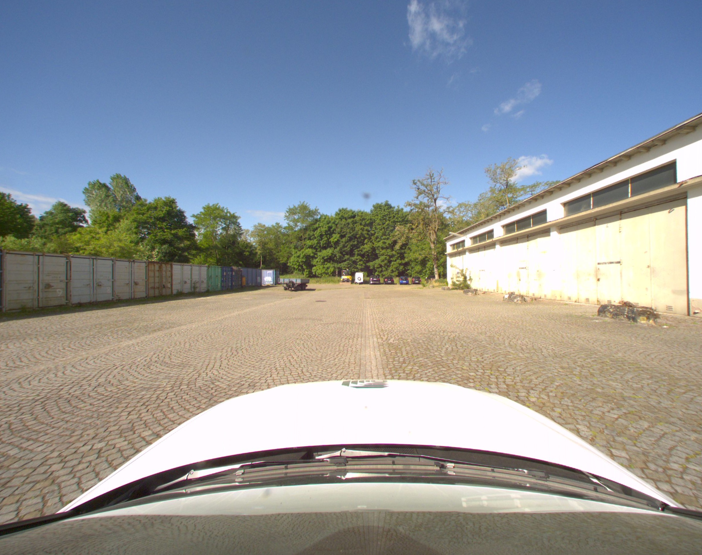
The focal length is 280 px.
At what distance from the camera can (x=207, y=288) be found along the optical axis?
26231 millimetres

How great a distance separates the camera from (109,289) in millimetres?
16327

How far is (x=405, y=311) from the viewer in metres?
12.1

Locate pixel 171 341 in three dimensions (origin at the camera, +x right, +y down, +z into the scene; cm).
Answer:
(-440, 153, 701)

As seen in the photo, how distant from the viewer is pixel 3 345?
21.9ft

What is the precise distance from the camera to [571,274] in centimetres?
1283

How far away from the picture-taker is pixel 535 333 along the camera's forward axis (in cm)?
654

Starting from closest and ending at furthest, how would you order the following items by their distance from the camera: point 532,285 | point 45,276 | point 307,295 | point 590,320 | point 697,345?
point 697,345
point 590,320
point 45,276
point 532,285
point 307,295

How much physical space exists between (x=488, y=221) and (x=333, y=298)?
1315cm

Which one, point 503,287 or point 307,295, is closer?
point 503,287

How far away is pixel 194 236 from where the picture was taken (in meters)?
47.2

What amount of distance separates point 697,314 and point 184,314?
17.7 meters

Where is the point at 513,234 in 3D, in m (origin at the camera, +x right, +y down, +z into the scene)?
(10.24, -2.65, 17.18)

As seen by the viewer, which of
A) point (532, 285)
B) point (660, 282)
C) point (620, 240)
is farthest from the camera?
point (532, 285)

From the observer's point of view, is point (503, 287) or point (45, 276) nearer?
point (45, 276)

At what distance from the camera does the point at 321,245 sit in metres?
64.1

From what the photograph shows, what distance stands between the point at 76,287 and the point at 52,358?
38.3ft

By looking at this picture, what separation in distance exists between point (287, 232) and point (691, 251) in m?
66.1

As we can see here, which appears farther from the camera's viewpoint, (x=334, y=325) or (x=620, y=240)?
(x=620, y=240)

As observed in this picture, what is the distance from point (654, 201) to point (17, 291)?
24.4 m

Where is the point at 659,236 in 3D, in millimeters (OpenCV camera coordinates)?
(10186, -1341, 8825)

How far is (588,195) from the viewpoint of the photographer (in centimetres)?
1185

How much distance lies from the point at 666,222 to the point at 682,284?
202 centimetres
